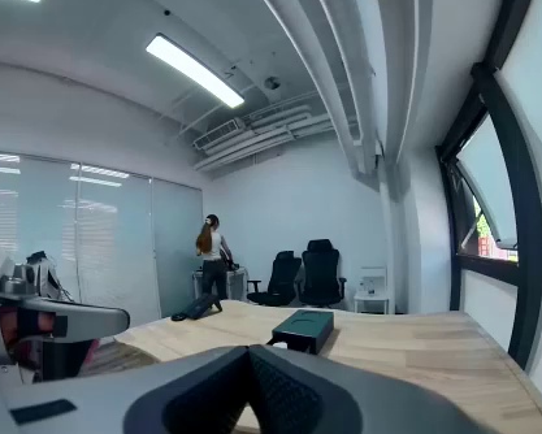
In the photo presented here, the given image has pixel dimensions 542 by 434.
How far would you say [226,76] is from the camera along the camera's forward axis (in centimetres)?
219.3

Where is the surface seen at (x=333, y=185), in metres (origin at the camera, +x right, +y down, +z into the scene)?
(0.921, -0.481, 2.907)

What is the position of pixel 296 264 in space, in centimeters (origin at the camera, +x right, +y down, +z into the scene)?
(38.2, 67.5, 276.9)

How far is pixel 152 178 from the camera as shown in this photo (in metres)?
2.883

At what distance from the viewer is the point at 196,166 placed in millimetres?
3518

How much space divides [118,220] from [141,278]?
92.4 cm

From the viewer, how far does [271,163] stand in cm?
341.5

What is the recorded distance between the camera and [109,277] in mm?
2062

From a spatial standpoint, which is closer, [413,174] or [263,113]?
[413,174]

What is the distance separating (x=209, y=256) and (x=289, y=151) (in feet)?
6.982

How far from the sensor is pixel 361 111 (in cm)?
133.0

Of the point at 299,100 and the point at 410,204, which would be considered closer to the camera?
the point at 410,204

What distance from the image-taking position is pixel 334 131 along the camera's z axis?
2981 millimetres

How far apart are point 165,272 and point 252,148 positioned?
2457mm

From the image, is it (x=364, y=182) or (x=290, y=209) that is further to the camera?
(x=290, y=209)

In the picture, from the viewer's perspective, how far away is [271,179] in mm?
3362

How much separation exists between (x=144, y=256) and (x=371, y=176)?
11.531ft

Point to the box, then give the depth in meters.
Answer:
(304,329), 0.564 meters
